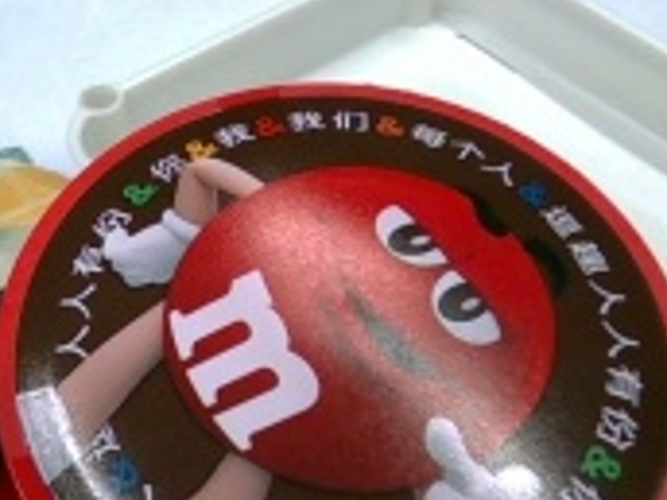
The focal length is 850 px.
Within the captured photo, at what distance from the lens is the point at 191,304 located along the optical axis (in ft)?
0.259

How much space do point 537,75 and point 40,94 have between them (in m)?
0.213

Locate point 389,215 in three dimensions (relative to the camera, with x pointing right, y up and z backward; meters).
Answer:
(0.005, 0.003, -0.088)

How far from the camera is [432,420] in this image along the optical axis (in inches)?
2.95

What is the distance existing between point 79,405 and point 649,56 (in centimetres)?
31.1

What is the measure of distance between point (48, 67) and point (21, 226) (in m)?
0.185

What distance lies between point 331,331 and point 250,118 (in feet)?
0.090

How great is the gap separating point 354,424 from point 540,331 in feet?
0.068

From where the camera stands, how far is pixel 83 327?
0.077 metres

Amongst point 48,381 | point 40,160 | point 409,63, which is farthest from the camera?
point 409,63

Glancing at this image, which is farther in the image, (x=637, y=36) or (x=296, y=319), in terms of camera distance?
(x=637, y=36)

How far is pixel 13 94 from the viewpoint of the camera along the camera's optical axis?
0.363m

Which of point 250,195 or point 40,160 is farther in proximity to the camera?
point 40,160

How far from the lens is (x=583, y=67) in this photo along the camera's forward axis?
361 millimetres

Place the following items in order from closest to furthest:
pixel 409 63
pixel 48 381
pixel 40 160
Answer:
pixel 48 381 → pixel 40 160 → pixel 409 63

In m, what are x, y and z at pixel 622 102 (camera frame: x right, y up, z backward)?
(0.114, 0.058, -0.354)

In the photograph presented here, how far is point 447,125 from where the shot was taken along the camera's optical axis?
95 mm

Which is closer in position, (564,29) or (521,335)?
(521,335)

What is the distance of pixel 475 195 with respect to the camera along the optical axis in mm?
90

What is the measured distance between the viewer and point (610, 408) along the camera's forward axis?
0.256ft

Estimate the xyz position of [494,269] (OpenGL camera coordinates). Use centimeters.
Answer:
(1.6, -0.2, -8.5)

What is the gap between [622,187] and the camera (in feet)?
1.096

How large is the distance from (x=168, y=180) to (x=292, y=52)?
28.0 cm
